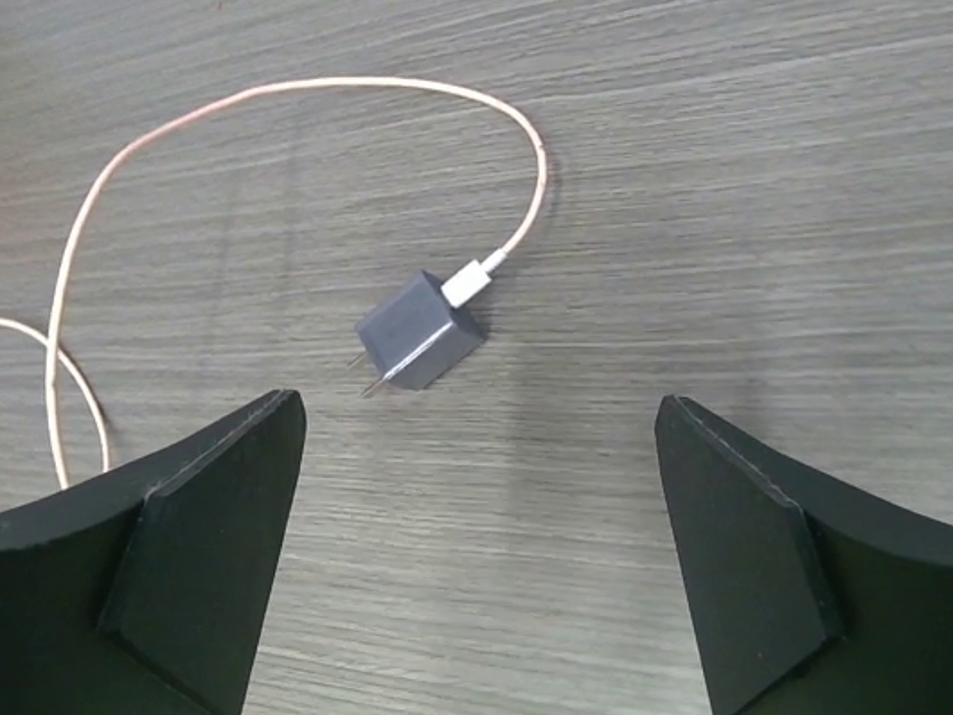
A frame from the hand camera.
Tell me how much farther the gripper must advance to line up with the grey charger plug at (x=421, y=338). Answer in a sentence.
The gripper's remaining advance to be level with the grey charger plug at (x=421, y=338) is 7 cm.
